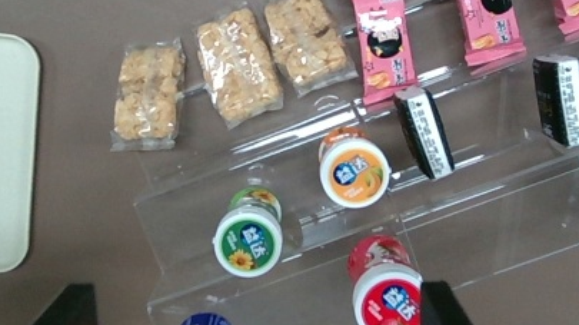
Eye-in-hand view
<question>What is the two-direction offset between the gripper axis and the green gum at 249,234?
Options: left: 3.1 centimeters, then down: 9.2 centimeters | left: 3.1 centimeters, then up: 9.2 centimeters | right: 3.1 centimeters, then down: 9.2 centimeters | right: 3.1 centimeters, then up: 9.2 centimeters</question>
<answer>left: 3.1 centimeters, then down: 9.2 centimeters</answer>
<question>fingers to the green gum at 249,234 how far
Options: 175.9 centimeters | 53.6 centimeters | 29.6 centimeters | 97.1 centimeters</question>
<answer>29.6 centimeters</answer>
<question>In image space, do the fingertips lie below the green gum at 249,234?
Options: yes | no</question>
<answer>yes</answer>
